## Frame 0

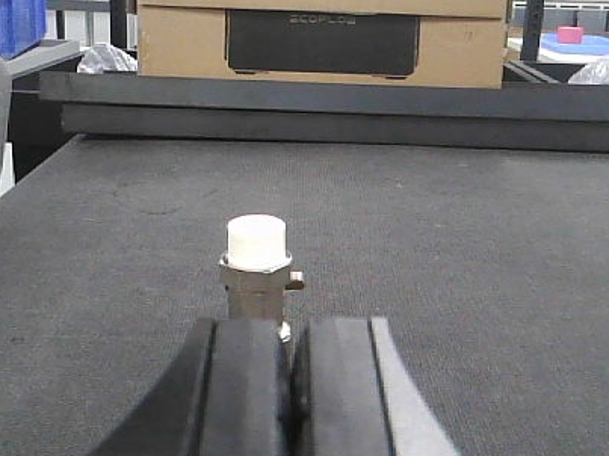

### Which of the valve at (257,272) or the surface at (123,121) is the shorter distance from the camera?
The valve at (257,272)

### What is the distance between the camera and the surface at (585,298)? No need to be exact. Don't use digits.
Fifty-six centimetres

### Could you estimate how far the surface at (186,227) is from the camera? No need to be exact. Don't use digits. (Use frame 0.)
Sixty-five centimetres

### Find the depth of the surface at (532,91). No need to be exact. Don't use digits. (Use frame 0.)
Ninety-four centimetres

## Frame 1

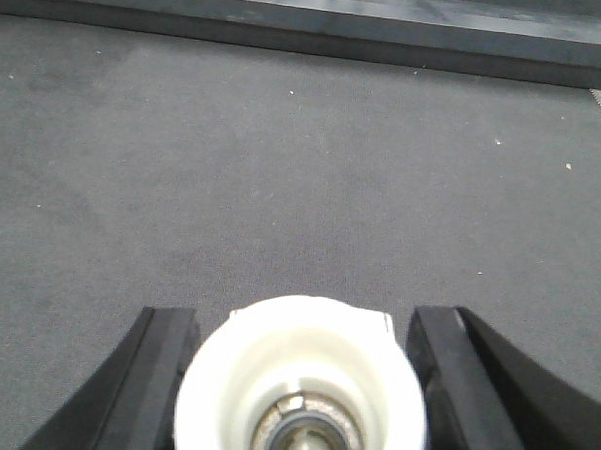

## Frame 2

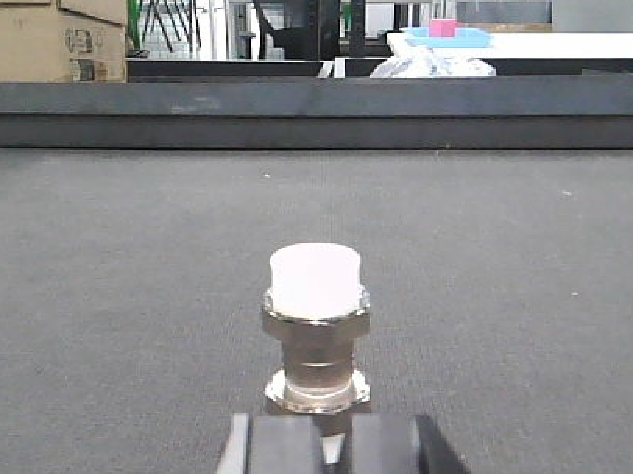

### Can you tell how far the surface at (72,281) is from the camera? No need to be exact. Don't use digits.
Fifty-six centimetres

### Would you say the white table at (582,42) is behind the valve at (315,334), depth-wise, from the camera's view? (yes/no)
Yes

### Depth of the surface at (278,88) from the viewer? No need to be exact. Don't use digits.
Ninety-four centimetres

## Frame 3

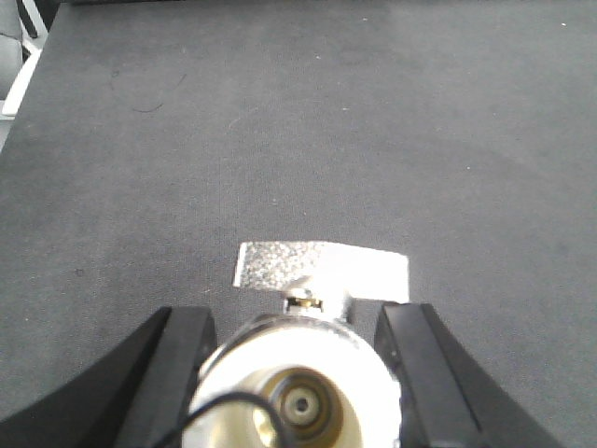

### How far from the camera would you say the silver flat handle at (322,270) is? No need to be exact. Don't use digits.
Thirteen centimetres

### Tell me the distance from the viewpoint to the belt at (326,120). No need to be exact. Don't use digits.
Sixty-one centimetres

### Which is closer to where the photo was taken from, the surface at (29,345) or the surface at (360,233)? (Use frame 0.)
The surface at (29,345)

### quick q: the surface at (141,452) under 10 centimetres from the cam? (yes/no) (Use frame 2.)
No

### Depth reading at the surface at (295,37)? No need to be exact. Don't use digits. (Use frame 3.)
Seventy-two centimetres

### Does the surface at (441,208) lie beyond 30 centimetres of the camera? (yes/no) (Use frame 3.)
Yes

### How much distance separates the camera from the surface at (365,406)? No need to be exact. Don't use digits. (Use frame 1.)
Ten centimetres

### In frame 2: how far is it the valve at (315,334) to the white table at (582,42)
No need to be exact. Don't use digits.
Two hundred seventeen centimetres

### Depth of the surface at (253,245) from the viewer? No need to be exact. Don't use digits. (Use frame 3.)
Fourteen centimetres

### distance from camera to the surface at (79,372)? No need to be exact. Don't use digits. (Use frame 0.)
Forty-four centimetres

